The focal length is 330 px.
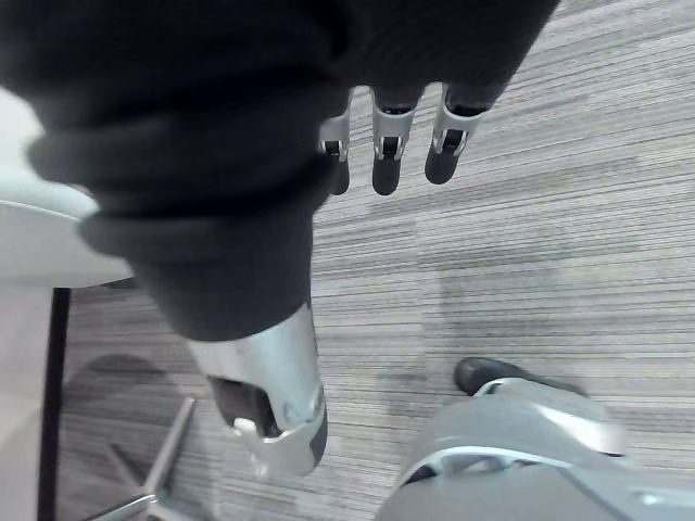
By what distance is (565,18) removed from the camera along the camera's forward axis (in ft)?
1.899

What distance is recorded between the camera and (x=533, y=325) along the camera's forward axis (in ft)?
1.688

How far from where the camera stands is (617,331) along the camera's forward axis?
47.1 centimetres

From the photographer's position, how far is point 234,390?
91 millimetres

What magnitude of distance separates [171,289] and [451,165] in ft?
0.499

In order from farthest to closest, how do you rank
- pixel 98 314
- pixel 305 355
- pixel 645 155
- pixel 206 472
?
pixel 98 314
pixel 206 472
pixel 645 155
pixel 305 355

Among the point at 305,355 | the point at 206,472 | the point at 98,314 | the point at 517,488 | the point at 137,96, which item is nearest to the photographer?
the point at 137,96

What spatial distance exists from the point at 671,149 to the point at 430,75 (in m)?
0.654

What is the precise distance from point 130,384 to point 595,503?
1.033m

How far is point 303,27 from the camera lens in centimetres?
4.4

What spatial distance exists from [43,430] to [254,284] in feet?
4.170

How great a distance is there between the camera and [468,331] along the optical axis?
0.550m

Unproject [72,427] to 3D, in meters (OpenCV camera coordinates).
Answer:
(-0.787, 0.460, 0.961)

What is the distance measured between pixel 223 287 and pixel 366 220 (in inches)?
24.36

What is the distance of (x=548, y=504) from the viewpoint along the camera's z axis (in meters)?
0.168

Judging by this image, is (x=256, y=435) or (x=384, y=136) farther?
(x=384, y=136)

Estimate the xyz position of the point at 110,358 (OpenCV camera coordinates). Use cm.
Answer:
(-66.2, 25.2, 95.1)

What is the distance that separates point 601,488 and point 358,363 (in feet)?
1.637

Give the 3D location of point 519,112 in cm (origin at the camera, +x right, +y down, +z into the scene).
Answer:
(32.1, -28.3, 58.1)

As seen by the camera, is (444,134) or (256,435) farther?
(444,134)

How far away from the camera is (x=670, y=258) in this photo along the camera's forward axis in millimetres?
458

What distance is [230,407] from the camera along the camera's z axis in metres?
0.100

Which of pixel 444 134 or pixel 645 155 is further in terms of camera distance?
pixel 645 155
